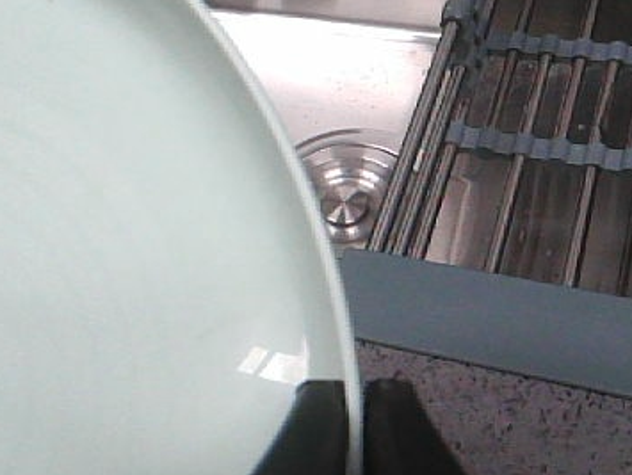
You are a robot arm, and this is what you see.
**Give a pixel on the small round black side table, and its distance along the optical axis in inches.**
Not in frame

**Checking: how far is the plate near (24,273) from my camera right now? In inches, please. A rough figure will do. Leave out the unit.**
6

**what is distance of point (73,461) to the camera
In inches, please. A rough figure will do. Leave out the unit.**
6

